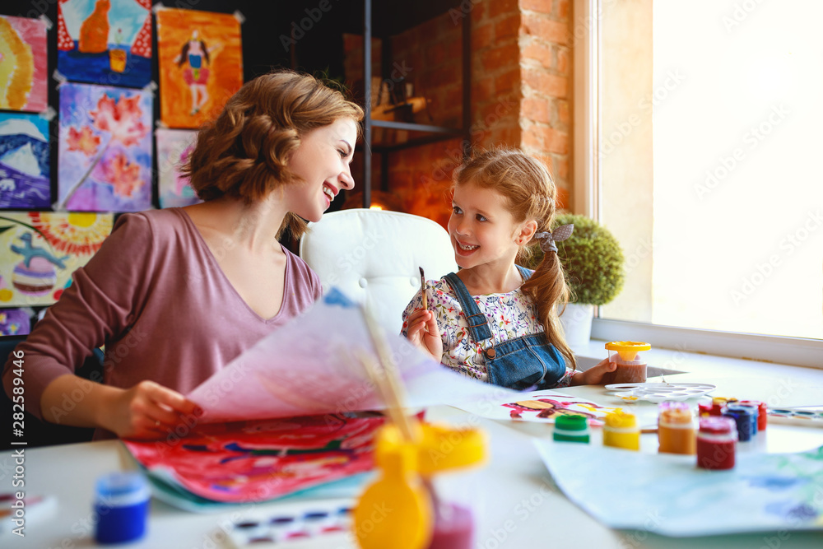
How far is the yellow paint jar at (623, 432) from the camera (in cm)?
64.1
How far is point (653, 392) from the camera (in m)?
0.978
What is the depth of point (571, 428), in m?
0.660
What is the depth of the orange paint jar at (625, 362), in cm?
111.5
